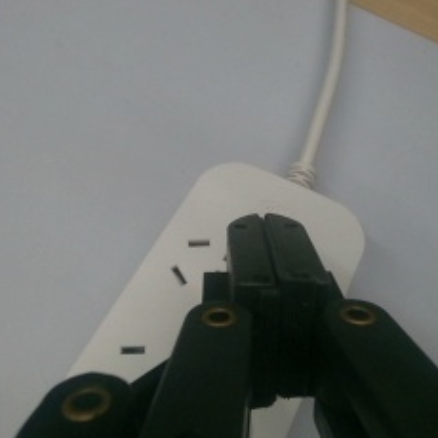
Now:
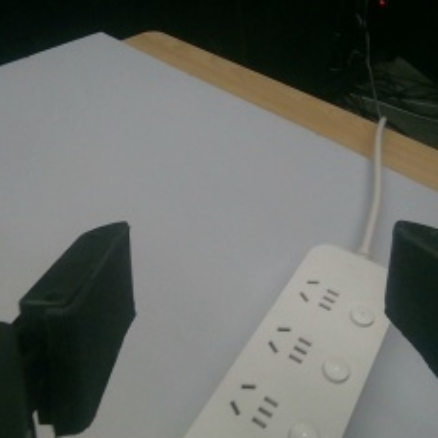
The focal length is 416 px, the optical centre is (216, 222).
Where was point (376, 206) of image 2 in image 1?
[331, 78]
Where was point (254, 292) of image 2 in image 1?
[117, 250]
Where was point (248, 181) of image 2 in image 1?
[129, 51]
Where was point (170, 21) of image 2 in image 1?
out of view
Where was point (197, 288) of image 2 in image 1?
[21, 252]
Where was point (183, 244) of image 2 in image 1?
[9, 173]
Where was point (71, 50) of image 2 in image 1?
out of view
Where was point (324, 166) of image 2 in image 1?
[256, 14]
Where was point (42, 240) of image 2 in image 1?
out of view
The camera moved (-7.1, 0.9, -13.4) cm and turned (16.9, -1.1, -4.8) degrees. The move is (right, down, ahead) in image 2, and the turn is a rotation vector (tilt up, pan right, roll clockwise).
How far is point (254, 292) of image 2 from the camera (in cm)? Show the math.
Same point in image 1: (117, 250)
Lens distortion: small
Without the rotation = (117, 250) rotated by (-16.9, 1.1, 4.8) degrees = (112, 370)
Disparity in x = 112 - 254 = -142 px
Pixels from centre = 112 - 216 = -104 px
Depth = (focal length * move right - pixels from centre * move ahead) / disparity = (416 * (-7.1) - (-104) * (-13.4)) / (-142) = (-2953.6 - 1393.6) / (-142) = -4347.2 / (-142) = 30.6 cm
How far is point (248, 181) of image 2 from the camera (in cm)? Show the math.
Same point in image 1: (129, 51)
Lens distortion: small
Without the rotation = (129, 51) rotated by (-16.9, 1.1, 4.8) degrees = (152, 177)
Disparity in x = 152 - 248 = -96 px
Pixels from centre = 152 - 216 = -64 px
Depth = (focal length * move right - pixels from centre * move ahead) / disparity = (416 * (-7.1) - (-64) * (-13.4)) / (-96) = (-2953.6 - 857.6) / (-96) = -3811.2 / (-96) = 39.7 cm
